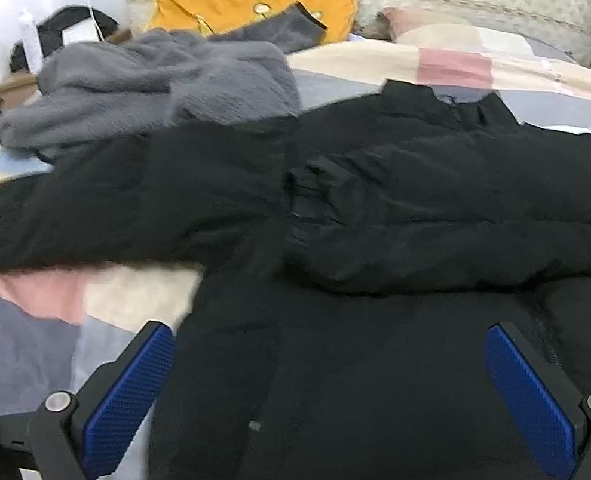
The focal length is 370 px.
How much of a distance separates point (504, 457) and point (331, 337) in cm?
14.4

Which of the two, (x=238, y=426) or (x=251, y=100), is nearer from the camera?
(x=238, y=426)

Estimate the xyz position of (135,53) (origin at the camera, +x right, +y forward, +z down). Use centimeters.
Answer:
(-34.1, 64.0, -37.7)

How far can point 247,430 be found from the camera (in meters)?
0.206

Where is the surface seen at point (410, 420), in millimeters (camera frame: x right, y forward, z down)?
(64, 187, 106)

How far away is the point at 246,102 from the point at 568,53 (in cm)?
123.3

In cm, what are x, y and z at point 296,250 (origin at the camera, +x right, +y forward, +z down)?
(0.0, 28.1, 0.8)

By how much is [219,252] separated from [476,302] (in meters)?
0.226

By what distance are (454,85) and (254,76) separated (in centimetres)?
41.6

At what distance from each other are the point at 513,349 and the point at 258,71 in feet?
1.771

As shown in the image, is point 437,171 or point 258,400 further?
point 437,171

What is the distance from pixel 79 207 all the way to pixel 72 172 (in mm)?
57

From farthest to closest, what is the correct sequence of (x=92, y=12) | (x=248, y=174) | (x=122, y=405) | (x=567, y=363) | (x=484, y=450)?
(x=92, y=12) → (x=248, y=174) → (x=567, y=363) → (x=484, y=450) → (x=122, y=405)

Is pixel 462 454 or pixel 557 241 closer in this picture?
pixel 462 454

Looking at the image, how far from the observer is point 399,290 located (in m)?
0.271

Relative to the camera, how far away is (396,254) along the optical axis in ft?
0.883

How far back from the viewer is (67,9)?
1032mm

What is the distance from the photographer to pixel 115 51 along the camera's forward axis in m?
0.599

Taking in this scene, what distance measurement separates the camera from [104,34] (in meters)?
1.052

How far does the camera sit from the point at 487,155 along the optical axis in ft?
1.000

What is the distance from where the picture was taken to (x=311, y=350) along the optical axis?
0.817ft

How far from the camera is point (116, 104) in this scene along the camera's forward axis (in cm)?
53.4

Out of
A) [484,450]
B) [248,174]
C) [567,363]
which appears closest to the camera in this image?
[484,450]
